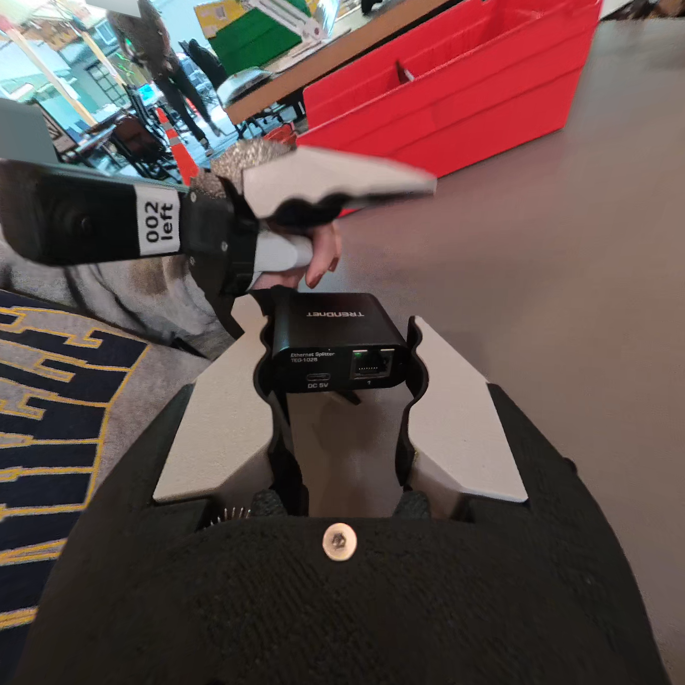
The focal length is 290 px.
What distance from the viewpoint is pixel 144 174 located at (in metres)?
3.77

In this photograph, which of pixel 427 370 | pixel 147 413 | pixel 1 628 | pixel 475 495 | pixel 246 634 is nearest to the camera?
pixel 246 634

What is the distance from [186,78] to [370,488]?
4.57 metres

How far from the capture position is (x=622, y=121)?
0.924ft

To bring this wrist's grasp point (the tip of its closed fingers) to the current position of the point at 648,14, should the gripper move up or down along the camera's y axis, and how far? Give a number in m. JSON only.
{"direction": "up", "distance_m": 0.445}

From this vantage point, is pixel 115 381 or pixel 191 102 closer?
pixel 115 381

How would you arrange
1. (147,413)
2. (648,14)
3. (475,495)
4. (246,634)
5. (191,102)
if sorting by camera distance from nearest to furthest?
(246,634) → (475,495) → (147,413) → (648,14) → (191,102)

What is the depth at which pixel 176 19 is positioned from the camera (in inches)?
152.00

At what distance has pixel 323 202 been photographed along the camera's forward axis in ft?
0.42

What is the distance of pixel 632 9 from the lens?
401mm

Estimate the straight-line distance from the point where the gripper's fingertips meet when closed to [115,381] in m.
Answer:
0.22

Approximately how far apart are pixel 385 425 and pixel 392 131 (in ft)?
0.95

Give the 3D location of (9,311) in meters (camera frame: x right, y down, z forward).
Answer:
(-0.267, -0.025, 0.230)

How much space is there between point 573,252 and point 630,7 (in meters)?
0.50

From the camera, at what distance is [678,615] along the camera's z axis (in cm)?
10.9

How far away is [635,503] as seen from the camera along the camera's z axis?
0.13 meters

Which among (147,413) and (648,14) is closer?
(147,413)

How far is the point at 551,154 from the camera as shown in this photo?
294 millimetres

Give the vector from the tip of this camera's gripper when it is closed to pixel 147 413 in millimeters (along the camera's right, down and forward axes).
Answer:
(-166, 74, 92)

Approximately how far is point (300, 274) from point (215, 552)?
189 millimetres

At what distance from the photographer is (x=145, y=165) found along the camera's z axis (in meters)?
3.71

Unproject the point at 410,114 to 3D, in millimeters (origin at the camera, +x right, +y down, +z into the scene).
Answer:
(67, -225, 283)

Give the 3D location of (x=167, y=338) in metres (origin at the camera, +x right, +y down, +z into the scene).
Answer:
(-0.214, -0.005, 0.351)

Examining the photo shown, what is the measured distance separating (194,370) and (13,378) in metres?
0.13

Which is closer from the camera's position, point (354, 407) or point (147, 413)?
point (354, 407)

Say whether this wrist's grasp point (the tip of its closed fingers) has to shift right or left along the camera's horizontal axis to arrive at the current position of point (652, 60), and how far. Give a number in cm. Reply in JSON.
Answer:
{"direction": "right", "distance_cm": 34.7}

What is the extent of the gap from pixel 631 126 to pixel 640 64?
13.9 cm
